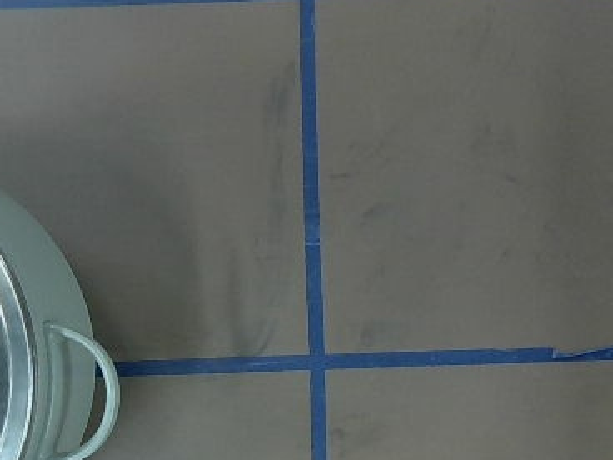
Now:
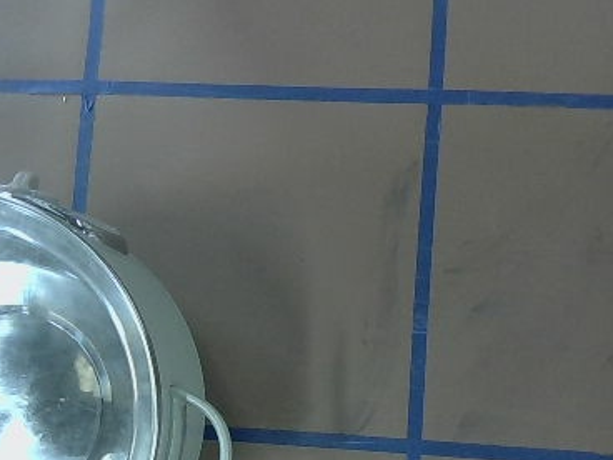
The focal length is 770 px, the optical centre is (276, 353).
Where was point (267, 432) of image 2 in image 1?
[165, 363]
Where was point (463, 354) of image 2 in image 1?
[359, 262]
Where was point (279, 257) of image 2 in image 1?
[158, 177]
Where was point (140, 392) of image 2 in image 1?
[11, 331]
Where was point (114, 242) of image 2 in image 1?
out of view
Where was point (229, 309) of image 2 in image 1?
[110, 237]
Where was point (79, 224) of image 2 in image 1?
out of view
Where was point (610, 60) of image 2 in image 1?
out of view
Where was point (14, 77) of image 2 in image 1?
out of view
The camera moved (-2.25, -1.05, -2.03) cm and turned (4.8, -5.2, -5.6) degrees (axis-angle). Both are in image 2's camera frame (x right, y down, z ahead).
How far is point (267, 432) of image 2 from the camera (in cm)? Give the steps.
In image 1: (165, 363)
Lens distortion: small
With the camera's turn undone = (165, 363) rotated by (-4.8, 5.2, 5.6) degrees = (232, 420)
Shift in x = 232 - 267 = -35 px
Pixels from centre = 232 - 276 = -44 px
Depth = (focal length · move right - pixels from centre · move ahead) / shift = (770 · (-2.25) - (-44) · (-2.03)) / (-35) = (-1732.5 - 89.32) / (-35) = -1821.82 / (-35) = 52.1 cm
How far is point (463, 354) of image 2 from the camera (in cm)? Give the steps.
In image 1: (359, 262)
Lens distortion: small
With the camera's turn undone = (359, 262) rotated by (-4.8, 5.2, 5.6) degrees = (435, 338)
Shift in x = 435 - 463 = -28 px
Pixels from centre = 435 - 276 = 159 px
Depth = (focal length · move right - pixels from centre · move ahead) / shift = (770 · (-2.25) - 159 · (-2.03)) / (-28) = (-1732.5 - (-322.77)) / (-28) = -1409.73 / (-28) = 50.3 cm
